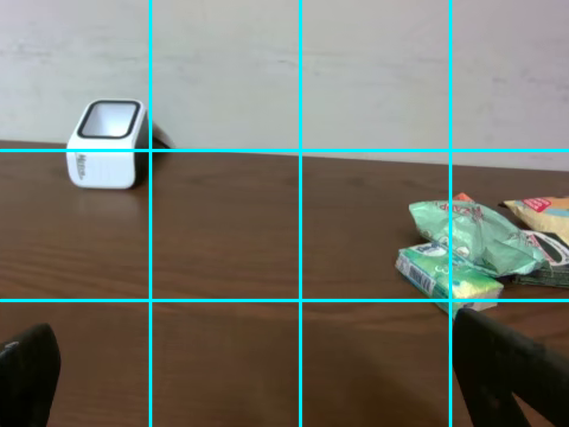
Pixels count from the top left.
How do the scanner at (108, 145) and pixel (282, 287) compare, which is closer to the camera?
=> Pixel (282, 287)
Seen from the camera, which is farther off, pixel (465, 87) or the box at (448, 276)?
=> Pixel (465, 87)
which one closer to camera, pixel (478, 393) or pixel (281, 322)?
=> Pixel (478, 393)
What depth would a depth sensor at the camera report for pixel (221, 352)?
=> 29.1 centimetres
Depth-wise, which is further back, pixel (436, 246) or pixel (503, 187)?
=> Pixel (503, 187)
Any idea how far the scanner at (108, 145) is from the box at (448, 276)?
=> 40.4 centimetres
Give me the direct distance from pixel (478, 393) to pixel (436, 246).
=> 30.5 centimetres
